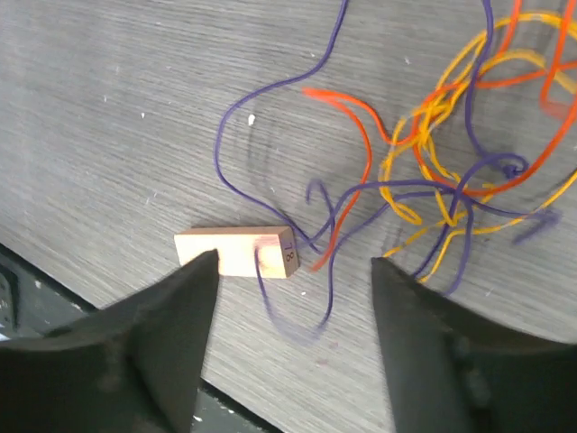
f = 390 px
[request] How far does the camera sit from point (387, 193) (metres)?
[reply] Estimated at 0.176 m.
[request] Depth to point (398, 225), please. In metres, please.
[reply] Looks like 0.178 m.
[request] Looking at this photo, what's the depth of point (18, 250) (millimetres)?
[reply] Looks like 373 mm.
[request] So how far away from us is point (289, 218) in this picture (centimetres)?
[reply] It's 20.7 cm away.
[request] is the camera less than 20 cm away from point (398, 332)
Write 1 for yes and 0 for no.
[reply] 1
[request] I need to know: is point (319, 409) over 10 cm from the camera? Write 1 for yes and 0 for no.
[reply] 1
